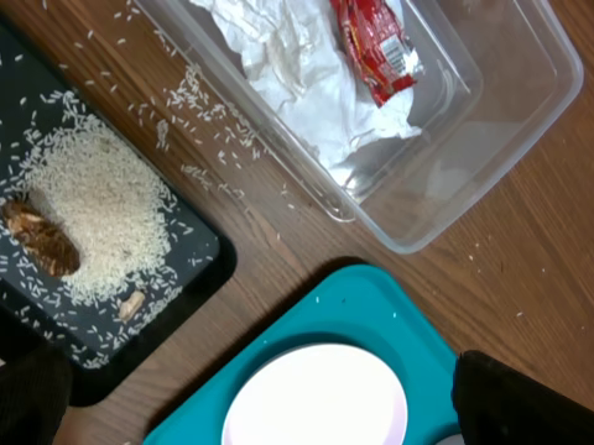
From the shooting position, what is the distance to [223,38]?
12.15 inches

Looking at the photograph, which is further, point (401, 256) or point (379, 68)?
point (401, 256)

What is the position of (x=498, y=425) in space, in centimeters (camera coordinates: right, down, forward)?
(4.0, 4.1, 8.3)

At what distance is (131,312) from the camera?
333 millimetres

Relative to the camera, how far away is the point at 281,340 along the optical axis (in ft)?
1.244

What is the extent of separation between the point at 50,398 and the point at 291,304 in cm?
30.2

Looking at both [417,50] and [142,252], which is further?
[417,50]

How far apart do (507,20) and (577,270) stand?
0.305 metres

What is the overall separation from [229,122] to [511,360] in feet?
1.320

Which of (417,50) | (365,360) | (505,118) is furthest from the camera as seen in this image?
(365,360)

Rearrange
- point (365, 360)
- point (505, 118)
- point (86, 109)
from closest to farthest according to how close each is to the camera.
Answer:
point (86, 109), point (505, 118), point (365, 360)

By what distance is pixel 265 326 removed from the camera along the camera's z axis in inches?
14.75

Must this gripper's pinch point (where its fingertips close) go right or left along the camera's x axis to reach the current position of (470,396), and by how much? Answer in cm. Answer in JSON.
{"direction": "right", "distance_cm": 4.7}

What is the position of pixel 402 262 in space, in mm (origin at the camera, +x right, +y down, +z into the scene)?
(103, 39, 403)

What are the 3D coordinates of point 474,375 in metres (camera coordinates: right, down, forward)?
(0.038, 0.033, 0.090)

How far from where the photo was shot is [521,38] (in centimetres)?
30.0

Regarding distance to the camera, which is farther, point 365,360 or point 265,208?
point 365,360

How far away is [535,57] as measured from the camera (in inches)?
11.85

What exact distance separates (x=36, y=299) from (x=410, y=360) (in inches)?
14.06

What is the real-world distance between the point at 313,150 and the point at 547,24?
17.6 centimetres

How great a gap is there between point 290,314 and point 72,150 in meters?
0.230

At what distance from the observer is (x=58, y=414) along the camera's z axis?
0.087 meters

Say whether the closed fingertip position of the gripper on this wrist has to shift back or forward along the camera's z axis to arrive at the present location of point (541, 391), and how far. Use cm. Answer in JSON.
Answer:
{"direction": "back", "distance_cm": 2.0}

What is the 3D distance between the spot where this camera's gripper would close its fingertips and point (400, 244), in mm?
202

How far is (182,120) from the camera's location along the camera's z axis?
1.050 feet

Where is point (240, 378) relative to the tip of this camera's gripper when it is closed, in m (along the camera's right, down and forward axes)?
(-0.045, 0.114, 0.282)

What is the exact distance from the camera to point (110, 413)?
1.146ft
